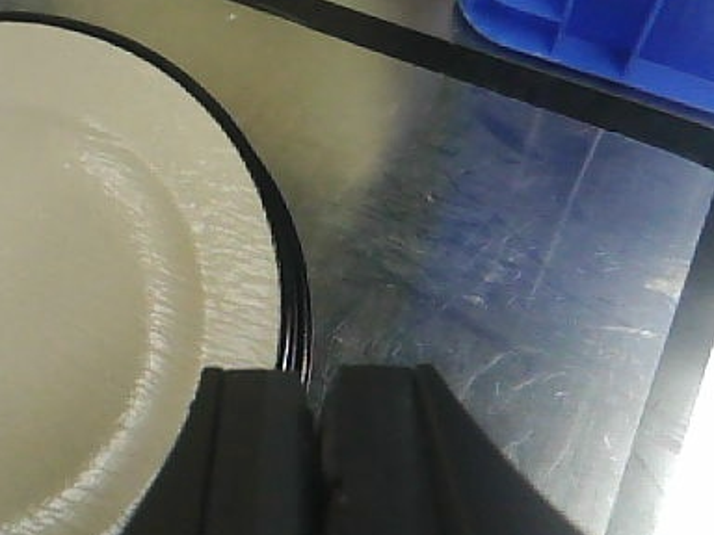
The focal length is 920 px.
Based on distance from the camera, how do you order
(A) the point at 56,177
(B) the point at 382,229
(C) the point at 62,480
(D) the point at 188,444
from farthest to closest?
(B) the point at 382,229
(A) the point at 56,177
(C) the point at 62,480
(D) the point at 188,444

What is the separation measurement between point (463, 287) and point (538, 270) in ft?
0.100

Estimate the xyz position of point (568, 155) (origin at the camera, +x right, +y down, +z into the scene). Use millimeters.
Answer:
(88, -47, 386)

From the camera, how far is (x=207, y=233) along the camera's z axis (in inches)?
12.19

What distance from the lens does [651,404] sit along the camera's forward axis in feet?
1.153

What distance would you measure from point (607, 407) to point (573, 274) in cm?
5.3

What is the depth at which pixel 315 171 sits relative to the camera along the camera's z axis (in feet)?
1.262

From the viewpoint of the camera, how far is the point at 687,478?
13.51 inches

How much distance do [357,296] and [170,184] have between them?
0.299 feet

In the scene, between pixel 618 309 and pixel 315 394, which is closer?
pixel 315 394

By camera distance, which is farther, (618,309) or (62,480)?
(618,309)

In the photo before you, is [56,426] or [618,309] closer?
[56,426]

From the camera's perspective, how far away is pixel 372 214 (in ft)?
1.239

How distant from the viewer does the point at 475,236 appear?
1.228ft

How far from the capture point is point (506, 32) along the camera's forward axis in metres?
0.394

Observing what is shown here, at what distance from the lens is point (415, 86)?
0.399m

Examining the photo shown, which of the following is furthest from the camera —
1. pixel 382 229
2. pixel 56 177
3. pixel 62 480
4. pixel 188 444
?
pixel 382 229

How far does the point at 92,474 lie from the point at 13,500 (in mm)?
27

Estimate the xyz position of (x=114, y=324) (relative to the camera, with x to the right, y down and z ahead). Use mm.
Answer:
(-84, 20, 315)

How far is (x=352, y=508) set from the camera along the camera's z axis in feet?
0.289

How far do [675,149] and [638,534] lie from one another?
6.06 inches

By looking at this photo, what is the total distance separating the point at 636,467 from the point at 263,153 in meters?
0.189

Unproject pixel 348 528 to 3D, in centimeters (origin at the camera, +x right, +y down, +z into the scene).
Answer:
(-0.1, 2.4, 8.6)
